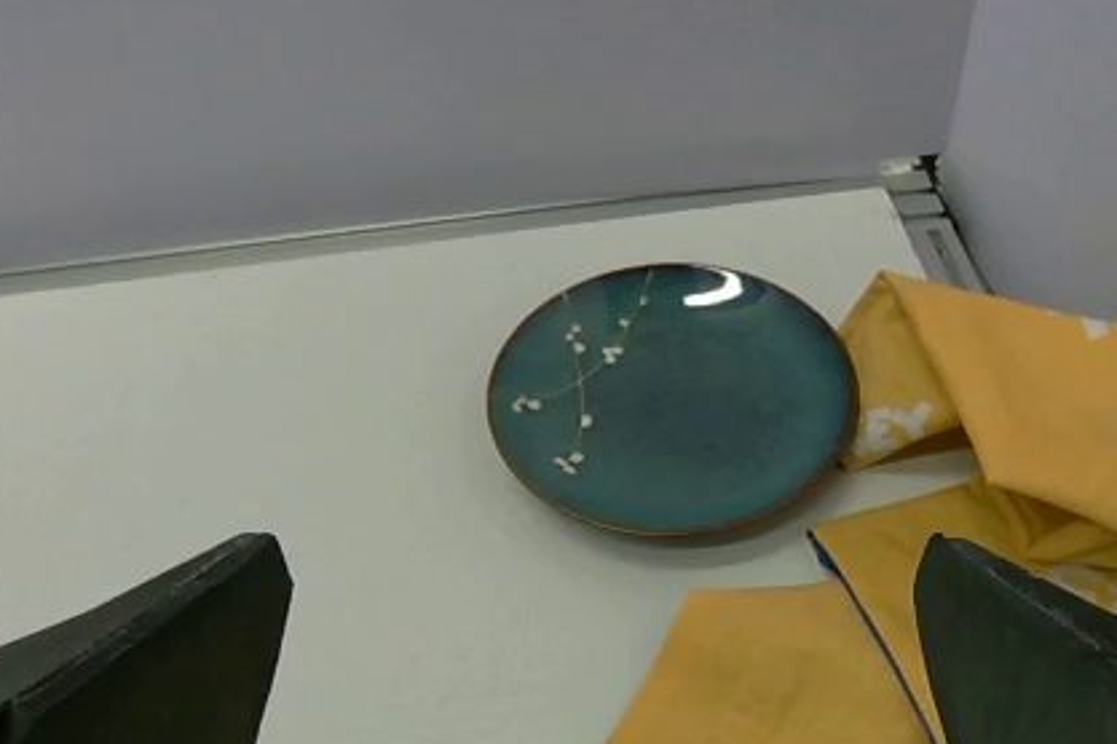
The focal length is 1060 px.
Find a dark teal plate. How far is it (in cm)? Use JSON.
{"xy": [671, 400], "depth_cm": 62.6}
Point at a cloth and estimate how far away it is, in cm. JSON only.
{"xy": [783, 731], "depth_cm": 48.6}
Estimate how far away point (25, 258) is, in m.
0.795
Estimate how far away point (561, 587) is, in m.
0.554
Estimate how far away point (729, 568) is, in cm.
55.5
